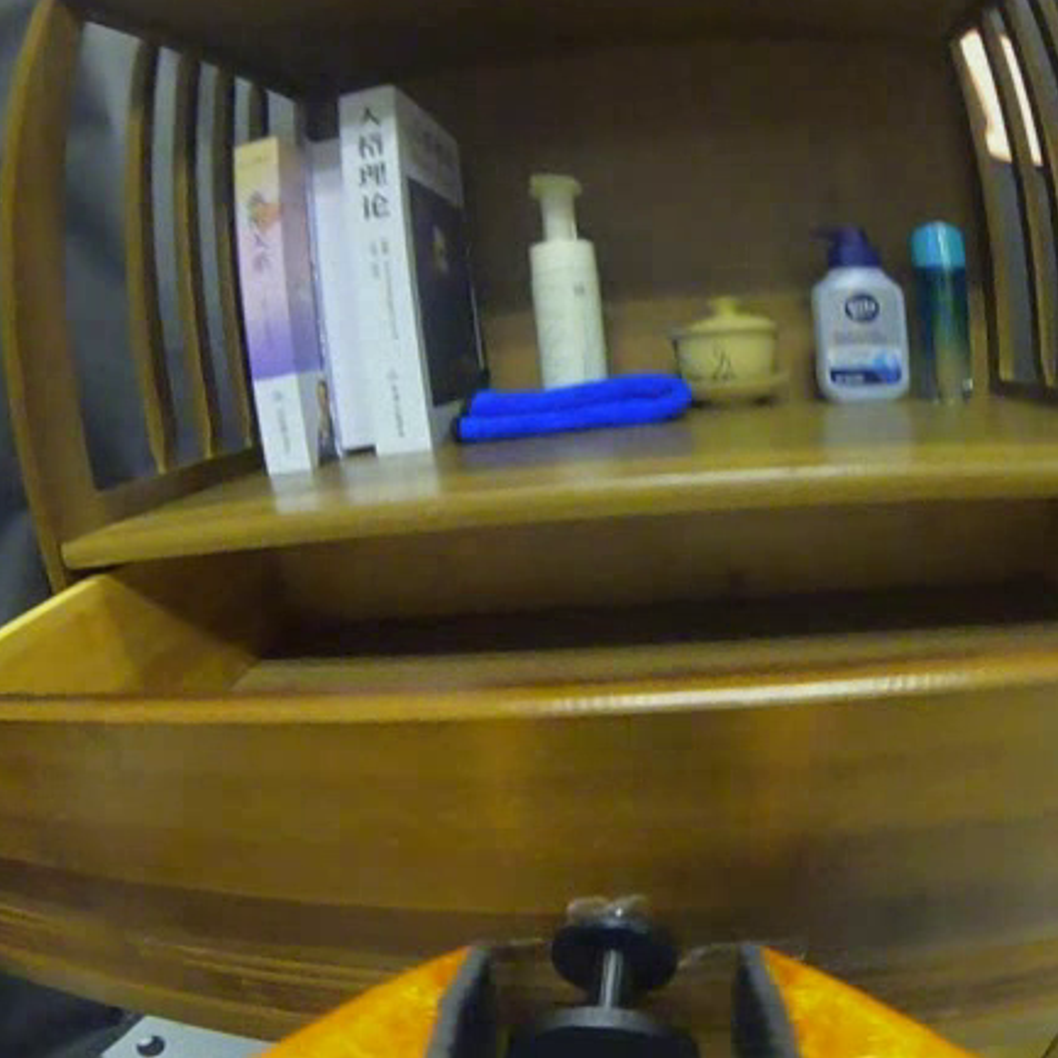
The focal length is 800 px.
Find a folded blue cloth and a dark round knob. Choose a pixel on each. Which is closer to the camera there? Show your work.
Folded blue cloth: at (580, 406), depth: about 43.4 cm
Dark round knob: at (607, 1056), depth: about 12.9 cm
Compare the depths: 12.9 < 43.4
Closer: dark round knob
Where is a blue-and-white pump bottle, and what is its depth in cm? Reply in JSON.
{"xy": [861, 323], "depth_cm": 46.7}
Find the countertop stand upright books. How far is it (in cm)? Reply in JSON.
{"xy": [348, 284], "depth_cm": 39.9}
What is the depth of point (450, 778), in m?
0.15
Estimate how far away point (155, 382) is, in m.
0.36
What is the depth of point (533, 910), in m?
0.16
